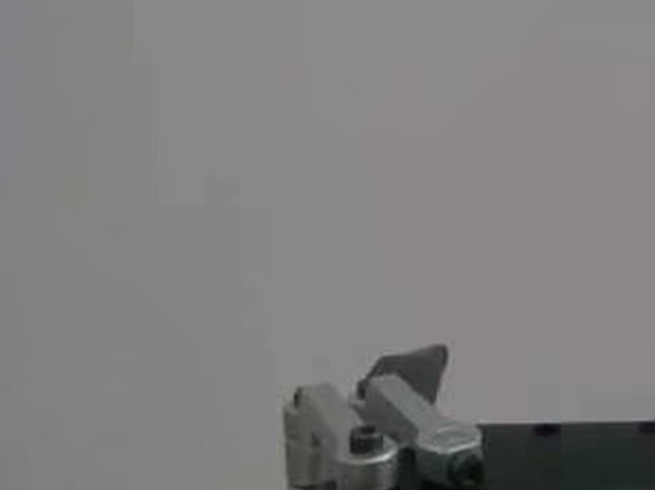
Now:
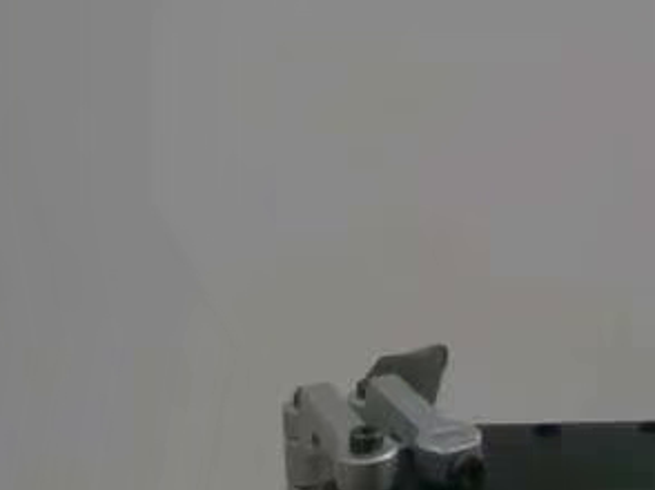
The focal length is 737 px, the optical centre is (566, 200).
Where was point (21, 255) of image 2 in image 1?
[156, 456]
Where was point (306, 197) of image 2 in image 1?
[471, 375]
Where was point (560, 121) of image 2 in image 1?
out of view
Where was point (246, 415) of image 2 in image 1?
out of view
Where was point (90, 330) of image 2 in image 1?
out of view
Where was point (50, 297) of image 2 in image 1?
out of view
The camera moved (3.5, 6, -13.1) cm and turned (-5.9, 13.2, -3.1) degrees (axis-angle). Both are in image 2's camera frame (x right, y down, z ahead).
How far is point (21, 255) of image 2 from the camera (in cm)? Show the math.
Match in image 1: (156, 456)
Lens distortion: too large to triangulate
Depth by eye ≈ 52.5 cm
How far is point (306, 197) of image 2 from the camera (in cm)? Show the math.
Match in image 1: (471, 375)
Lens distortion: small
With the camera's turn undone = (471, 375) rotated by (5.9, -13.2, 3.1) degrees = (285, 294)
Parallax in y = 294 − 197 = 97 px
Pixels from centre = 294 − 200 = 94 px
Depth = (focal length × move down − pixels from centre × move ahead) / parallax = (737 × 6 − 94 × (-13.1)) / 97 = (4422 − (-1231.4)) / 97 = 5653.4 / 97 = 58.3 cm
